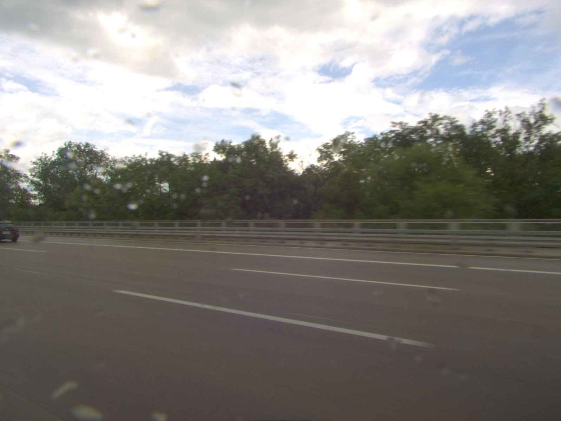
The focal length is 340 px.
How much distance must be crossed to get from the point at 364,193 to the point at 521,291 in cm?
2912

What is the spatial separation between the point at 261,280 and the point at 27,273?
6.86 metres

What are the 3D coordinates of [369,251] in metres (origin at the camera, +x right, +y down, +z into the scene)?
(4.09, 1.83, 15.77)

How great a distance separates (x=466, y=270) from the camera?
401 inches

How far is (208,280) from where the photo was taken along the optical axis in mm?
8587

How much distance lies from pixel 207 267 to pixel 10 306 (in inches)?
209

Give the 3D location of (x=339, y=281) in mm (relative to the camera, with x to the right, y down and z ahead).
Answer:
(1450, 1666, 8408)

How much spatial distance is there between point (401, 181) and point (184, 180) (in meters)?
18.0

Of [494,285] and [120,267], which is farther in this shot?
[120,267]

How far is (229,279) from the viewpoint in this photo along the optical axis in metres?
8.64

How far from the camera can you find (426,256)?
13.8 meters

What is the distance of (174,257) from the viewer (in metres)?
13.6

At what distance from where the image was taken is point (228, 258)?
13527mm

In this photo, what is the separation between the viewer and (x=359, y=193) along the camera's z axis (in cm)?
3438

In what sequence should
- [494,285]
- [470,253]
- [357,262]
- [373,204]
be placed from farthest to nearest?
1. [373,204]
2. [470,253]
3. [357,262]
4. [494,285]

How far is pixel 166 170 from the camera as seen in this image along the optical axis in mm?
37333

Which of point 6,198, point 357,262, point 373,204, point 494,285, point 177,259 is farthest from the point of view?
point 6,198

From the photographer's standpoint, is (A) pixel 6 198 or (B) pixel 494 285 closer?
(B) pixel 494 285

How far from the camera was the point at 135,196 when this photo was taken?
1279 inches

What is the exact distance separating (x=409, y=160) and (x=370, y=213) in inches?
437

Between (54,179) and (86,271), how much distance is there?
220 ft

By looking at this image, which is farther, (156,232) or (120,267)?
(156,232)

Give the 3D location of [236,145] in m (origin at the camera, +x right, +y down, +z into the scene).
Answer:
(-5.14, -7.38, 40.75)
